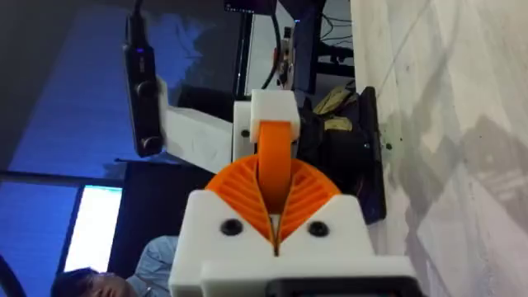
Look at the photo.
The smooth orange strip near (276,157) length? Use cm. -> 5.5 cm.
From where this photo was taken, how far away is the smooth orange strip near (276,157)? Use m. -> 0.176 m.
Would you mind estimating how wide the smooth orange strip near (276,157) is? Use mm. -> 20 mm.
